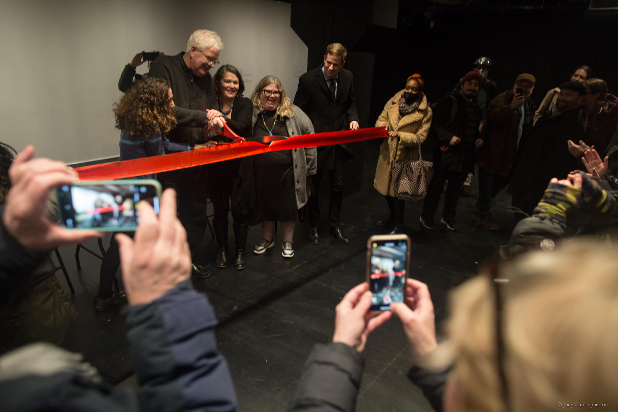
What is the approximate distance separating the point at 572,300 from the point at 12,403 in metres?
0.74

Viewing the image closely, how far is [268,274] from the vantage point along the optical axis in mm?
3512

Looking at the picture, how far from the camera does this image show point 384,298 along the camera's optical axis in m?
1.25

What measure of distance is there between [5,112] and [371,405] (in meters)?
5.17

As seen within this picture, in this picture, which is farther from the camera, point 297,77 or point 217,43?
point 297,77

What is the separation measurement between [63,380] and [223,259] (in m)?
3.06

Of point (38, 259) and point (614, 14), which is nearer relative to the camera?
point (38, 259)

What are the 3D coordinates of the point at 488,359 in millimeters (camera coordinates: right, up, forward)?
(256, -219, 579)

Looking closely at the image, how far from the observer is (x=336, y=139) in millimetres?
3846

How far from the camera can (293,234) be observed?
437 cm

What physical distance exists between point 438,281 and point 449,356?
291 centimetres

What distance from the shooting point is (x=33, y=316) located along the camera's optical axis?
155 centimetres

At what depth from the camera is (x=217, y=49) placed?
298 cm

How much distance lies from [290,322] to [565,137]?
3.04 m

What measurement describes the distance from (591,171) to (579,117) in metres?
2.02

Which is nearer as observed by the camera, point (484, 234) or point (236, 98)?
point (236, 98)

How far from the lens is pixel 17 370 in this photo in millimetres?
553

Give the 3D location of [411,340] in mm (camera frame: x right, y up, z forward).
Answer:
(263, -346, 1040)

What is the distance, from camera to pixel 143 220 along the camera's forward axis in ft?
2.50

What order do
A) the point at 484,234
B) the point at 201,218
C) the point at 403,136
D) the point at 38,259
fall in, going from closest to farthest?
the point at 38,259
the point at 201,218
the point at 403,136
the point at 484,234

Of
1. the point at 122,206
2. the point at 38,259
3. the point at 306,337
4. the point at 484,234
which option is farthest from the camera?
the point at 484,234

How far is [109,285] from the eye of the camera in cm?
283

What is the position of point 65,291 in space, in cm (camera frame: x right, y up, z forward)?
(-180, -64, 301)
